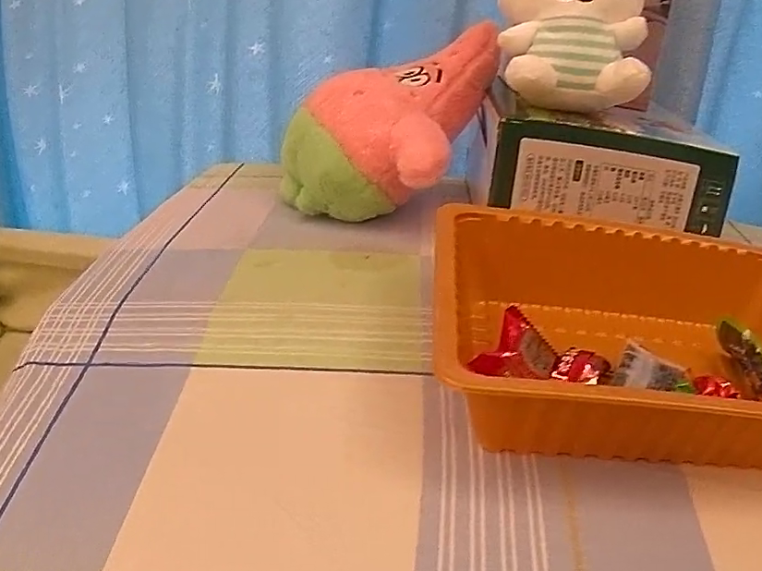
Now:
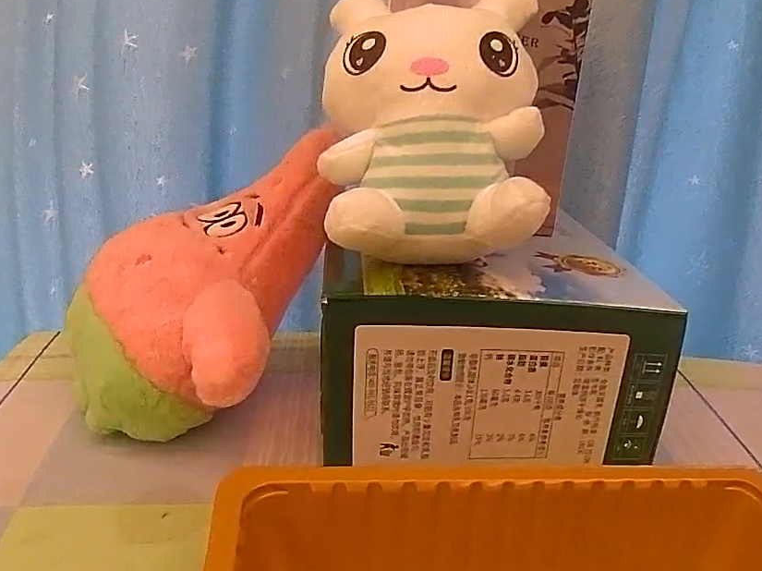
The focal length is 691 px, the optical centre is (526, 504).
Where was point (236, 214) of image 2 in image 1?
[421, 74]
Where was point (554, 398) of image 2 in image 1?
[647, 203]
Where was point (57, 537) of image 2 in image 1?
[285, 263]
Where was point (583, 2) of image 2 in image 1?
out of view
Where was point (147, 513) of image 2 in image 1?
[354, 255]
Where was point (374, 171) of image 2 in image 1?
[536, 47]
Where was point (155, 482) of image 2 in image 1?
[356, 241]
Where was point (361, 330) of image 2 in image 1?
[525, 141]
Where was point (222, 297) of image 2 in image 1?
[419, 120]
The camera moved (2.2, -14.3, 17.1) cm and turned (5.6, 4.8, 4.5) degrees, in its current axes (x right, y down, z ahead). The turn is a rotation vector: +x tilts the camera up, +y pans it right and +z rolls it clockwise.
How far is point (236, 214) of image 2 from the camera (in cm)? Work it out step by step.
Same point in image 1: (421, 74)
Lens distortion: too large to triangulate
Estimated depth: about 41.4 cm
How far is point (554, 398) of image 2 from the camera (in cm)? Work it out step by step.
Same point in image 1: (647, 203)
Lens distortion: too large to triangulate
Estimated depth: about 38.8 cm
